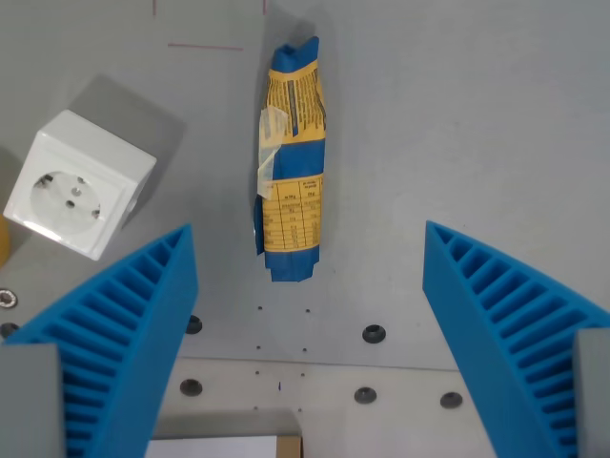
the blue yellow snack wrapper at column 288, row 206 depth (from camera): 366 mm
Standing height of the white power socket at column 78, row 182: 50 mm
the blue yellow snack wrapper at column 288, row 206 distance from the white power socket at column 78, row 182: 128 mm
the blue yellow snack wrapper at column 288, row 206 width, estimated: 40 mm
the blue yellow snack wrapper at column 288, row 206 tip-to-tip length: 148 mm
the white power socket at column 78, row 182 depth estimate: 353 mm
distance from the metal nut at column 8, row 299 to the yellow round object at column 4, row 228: 62 mm
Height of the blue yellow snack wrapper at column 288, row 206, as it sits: 33 mm
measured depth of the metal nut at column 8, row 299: 428 mm
